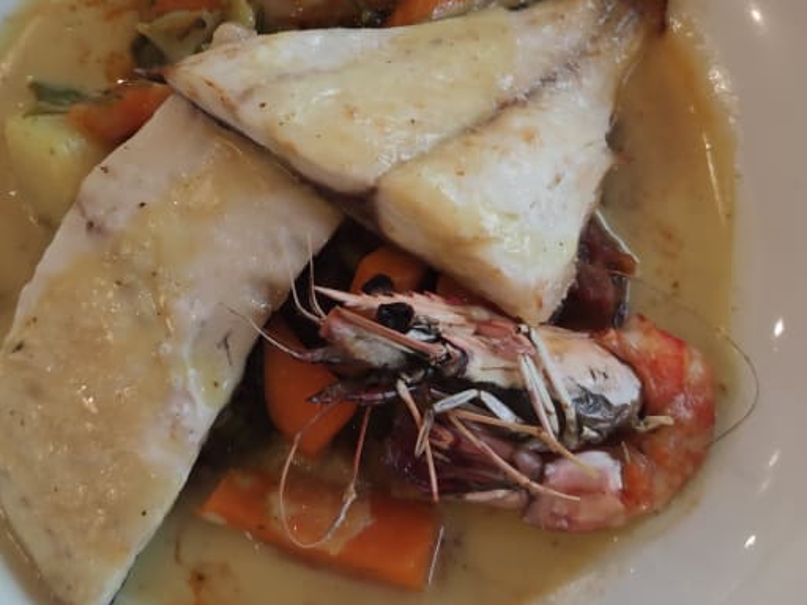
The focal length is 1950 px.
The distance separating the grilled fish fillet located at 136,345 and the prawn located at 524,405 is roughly 8 centimeters.
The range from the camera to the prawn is 39 centimeters.
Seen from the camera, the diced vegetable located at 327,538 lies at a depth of 39 centimeters.
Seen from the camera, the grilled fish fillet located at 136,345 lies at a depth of 40 centimeters.
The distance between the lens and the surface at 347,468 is 41 centimeters.
